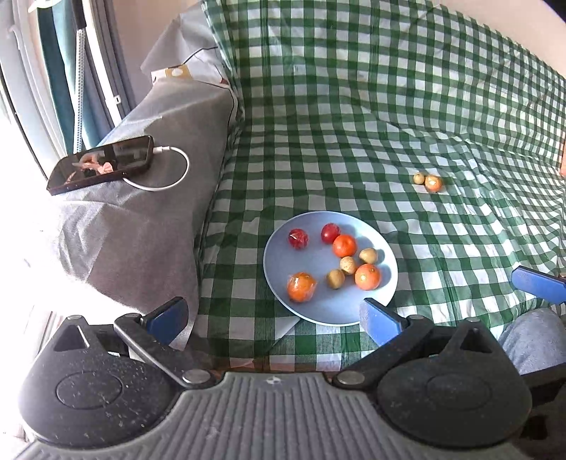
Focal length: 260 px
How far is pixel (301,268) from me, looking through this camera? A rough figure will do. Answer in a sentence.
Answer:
The estimated depth of pixel (301,268) from the camera is 38 cm.
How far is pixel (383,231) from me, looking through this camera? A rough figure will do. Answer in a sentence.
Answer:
The estimated depth of pixel (383,231) from the camera is 43 cm.
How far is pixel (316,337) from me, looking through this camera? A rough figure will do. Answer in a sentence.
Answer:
The estimated depth of pixel (316,337) from the camera is 32 cm.
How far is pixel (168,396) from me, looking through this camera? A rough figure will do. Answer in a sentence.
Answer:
The estimated depth of pixel (168,396) from the camera is 5 cm.
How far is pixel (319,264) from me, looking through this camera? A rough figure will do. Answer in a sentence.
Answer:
The estimated depth of pixel (319,264) from the camera is 38 cm.
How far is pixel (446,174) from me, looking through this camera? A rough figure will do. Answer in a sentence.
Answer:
The estimated depth of pixel (446,174) from the camera is 53 cm.
